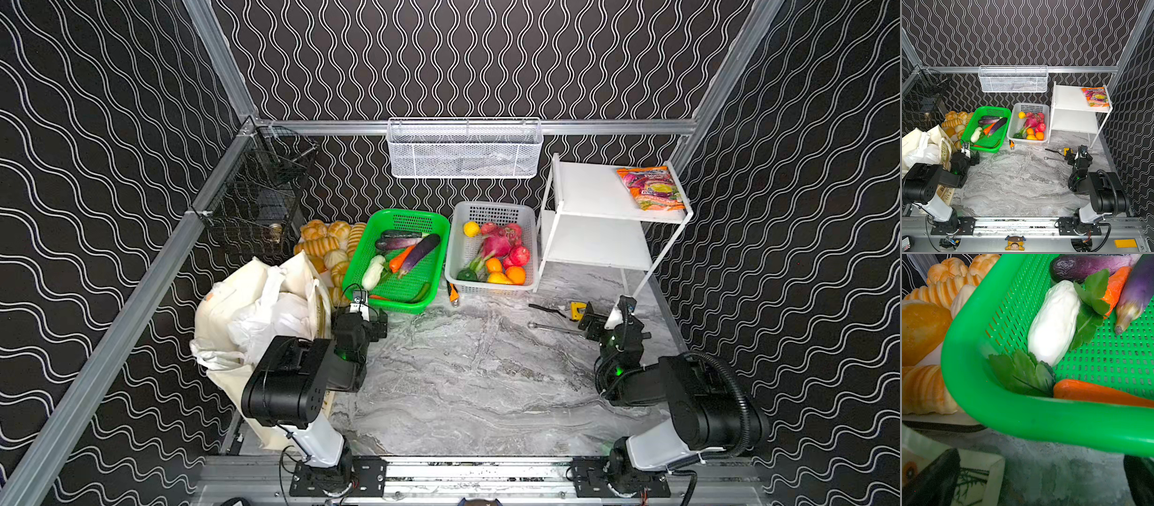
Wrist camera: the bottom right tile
The green basket at x=1093, y=429 relative to the end effector axis, up/down, as seen from the wrist camera in centimeters?
=> 3.9cm up
how far left or right do the fingers have to go to be in line with the green basket at x=1093, y=429
In centimeters, please.
=> 1.9cm to the right
